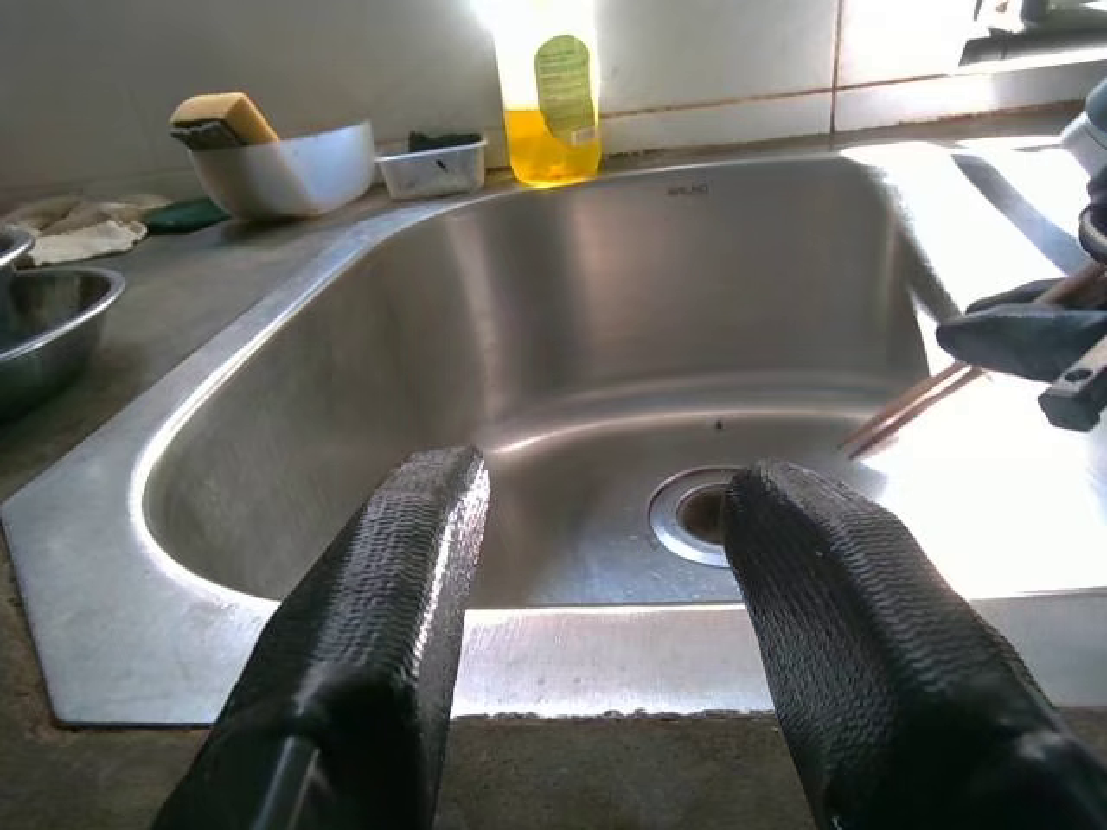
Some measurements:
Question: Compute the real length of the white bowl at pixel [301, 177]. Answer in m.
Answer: ~0.119 m

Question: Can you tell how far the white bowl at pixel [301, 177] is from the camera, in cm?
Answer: ~48.3 cm

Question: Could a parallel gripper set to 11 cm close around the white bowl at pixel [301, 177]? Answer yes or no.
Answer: yes

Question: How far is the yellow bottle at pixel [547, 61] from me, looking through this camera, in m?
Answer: ~0.475 m

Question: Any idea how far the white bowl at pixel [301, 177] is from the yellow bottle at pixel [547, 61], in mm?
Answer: ~185 mm

